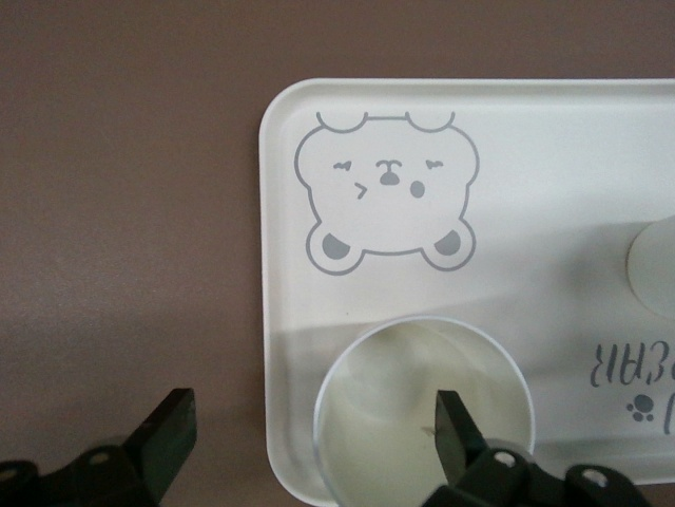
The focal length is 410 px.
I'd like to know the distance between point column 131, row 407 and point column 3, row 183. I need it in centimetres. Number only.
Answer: 13.7
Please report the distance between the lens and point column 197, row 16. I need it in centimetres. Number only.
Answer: 22.9
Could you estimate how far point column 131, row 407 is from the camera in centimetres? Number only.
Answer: 21.3
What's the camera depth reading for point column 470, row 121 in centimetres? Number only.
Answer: 23.2
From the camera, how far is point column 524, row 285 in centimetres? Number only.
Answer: 22.9
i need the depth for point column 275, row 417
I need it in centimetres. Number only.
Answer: 21.0
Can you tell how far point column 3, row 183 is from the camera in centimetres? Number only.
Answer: 21.6
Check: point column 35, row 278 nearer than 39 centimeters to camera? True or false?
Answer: True
